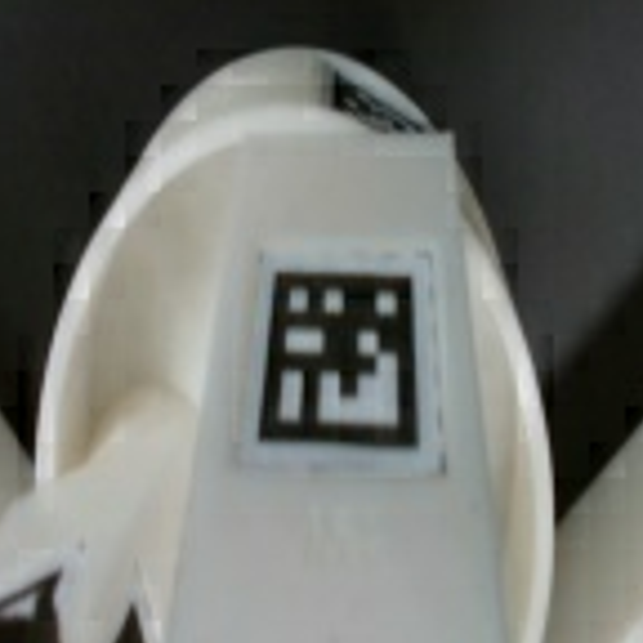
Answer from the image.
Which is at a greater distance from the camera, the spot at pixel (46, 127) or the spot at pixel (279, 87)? The spot at pixel (46, 127).
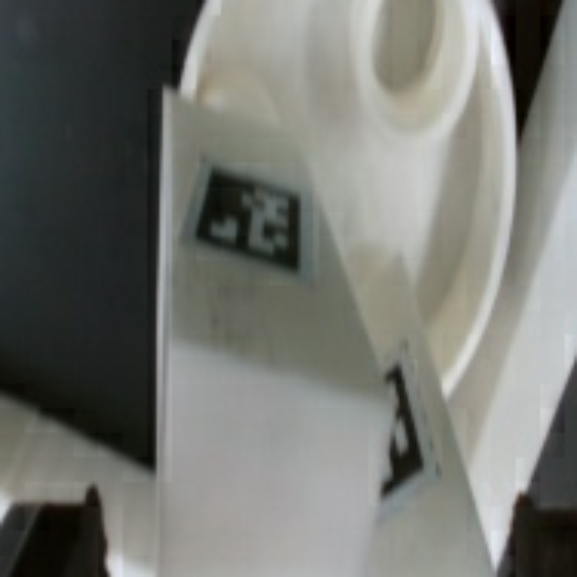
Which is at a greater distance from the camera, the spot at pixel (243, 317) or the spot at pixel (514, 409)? The spot at pixel (514, 409).
